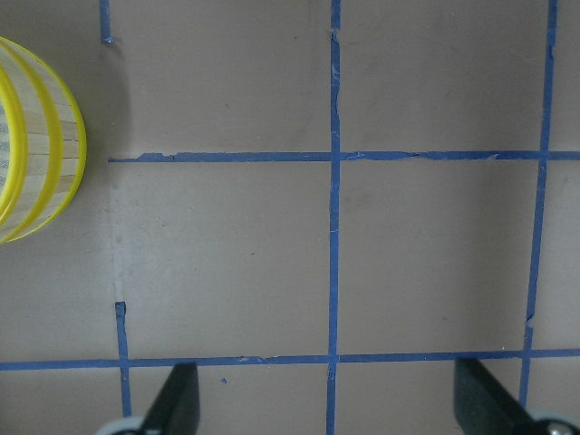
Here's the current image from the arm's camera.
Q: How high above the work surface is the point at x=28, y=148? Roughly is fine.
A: 108mm.
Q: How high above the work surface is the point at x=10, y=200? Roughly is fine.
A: 119mm.
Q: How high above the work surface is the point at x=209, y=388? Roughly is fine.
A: 0mm.
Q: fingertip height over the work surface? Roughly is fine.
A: 319mm.
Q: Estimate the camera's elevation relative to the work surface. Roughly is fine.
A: 469mm.
